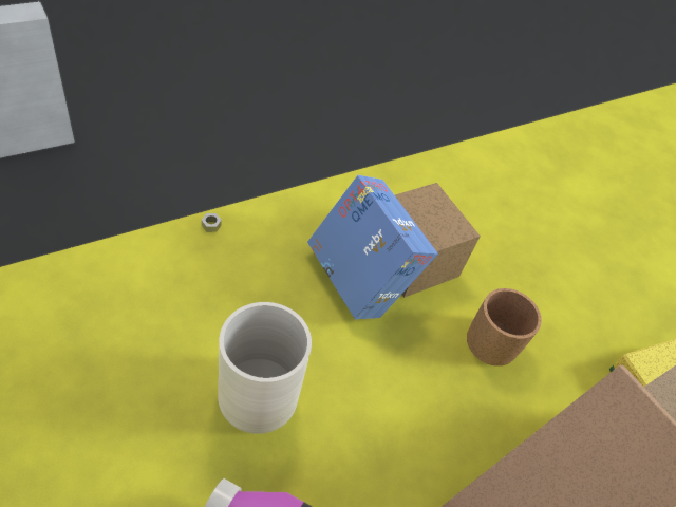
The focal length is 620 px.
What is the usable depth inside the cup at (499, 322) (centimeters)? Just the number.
4.4
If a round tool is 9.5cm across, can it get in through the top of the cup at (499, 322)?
Nope.
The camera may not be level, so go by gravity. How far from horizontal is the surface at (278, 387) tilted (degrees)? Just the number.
90
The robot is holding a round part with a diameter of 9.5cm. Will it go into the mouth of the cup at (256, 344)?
Nope.
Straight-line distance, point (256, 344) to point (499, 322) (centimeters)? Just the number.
22.6
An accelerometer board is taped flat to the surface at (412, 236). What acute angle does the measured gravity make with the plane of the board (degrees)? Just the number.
62
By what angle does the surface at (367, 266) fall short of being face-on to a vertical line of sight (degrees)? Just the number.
62
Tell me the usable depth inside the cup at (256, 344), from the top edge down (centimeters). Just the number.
7.7
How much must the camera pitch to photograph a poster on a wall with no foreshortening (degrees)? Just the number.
50
